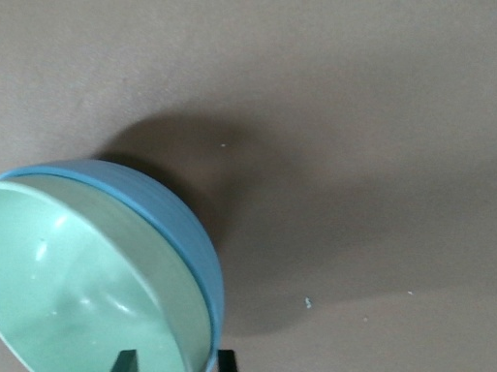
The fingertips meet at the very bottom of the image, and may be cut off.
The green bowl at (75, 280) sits 9 centimetres from the gripper's fingertips.
